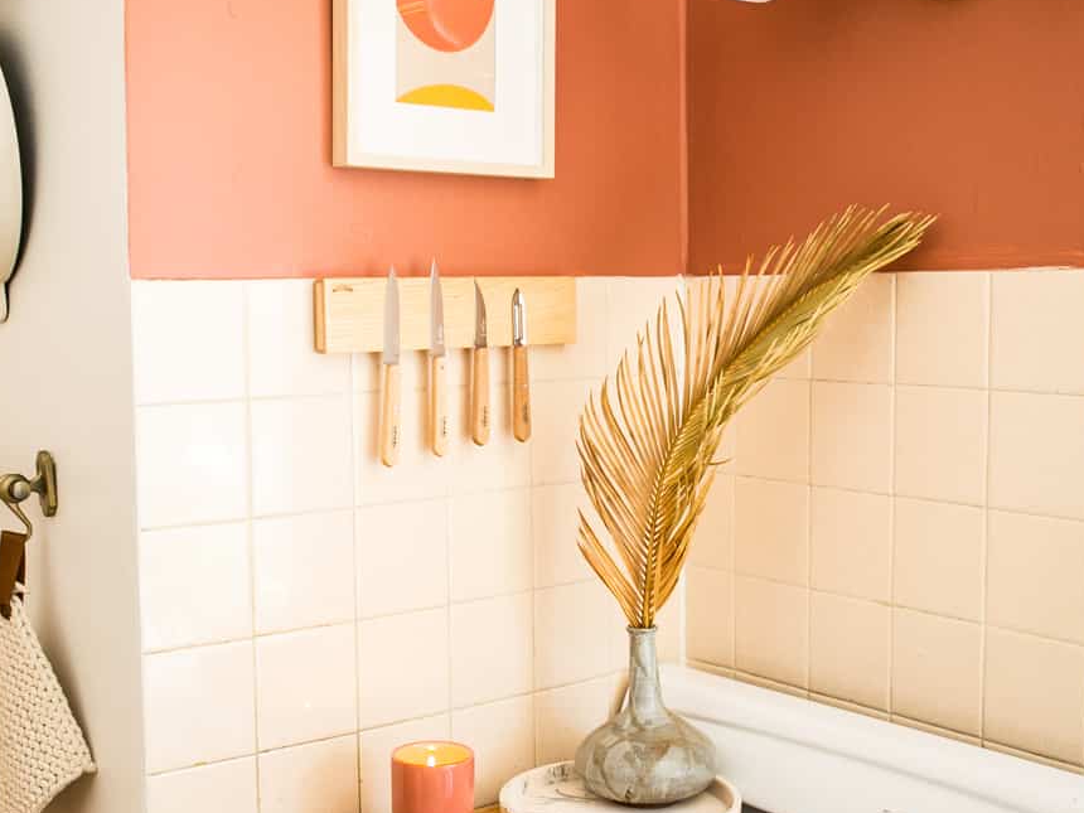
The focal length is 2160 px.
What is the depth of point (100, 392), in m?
1.92
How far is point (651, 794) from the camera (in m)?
1.97
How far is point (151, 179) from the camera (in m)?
1.86
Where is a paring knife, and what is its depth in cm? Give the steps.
Pixel: (390, 374)
Edge pixels: (388, 464), (392, 267)
Size in pixels = sqrt((392 - 388)^2 + (464 - 267)^2) = 197 px
Real size: about 17.9 cm
Depth = focal length * real size / size in pixels = 2160 * 17.9 / 197 = 196.3 cm
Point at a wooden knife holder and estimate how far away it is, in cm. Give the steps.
Pixel: (364, 311)
Edge pixels: (313, 315), (574, 309)
Size in pixels = sqrt((574 - 313)^2 + (315 - 309)^2) = 261 px
Real size: about 24.1 cm
Depth = focal length * real size / size in pixels = 2160 * 24.1 / 261 = 199.4 cm
